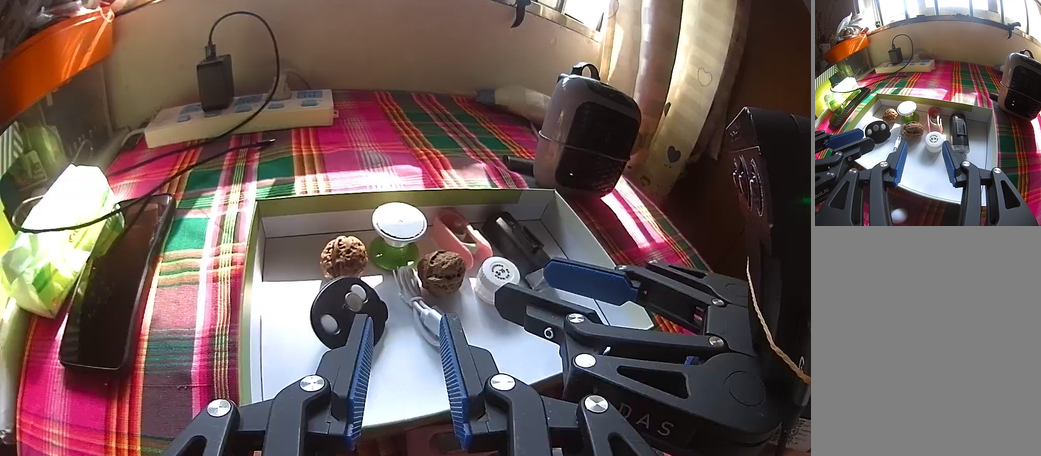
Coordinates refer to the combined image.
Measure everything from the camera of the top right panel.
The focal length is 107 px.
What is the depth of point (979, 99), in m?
0.225
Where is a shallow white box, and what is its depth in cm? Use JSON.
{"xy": [990, 131], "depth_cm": 14.2}
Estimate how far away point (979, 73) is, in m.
0.322
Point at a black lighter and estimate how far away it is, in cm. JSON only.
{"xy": [959, 133], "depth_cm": 14.7}
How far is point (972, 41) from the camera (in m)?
0.321
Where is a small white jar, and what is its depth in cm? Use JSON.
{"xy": [934, 141], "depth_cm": 14.7}
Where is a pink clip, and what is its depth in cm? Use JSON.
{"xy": [934, 119], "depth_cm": 17.9}
